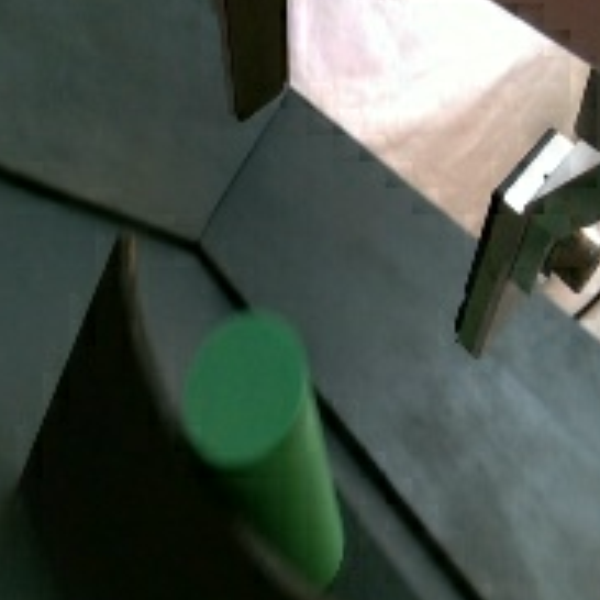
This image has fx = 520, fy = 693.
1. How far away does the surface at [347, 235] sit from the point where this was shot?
about 46.7 cm
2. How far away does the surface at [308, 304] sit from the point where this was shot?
about 42.5 cm
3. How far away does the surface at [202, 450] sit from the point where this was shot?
about 12.7 cm
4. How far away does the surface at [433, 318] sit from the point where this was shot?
about 41.3 cm
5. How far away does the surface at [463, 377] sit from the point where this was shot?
about 38.2 cm
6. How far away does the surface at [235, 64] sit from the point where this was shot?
about 14.6 cm
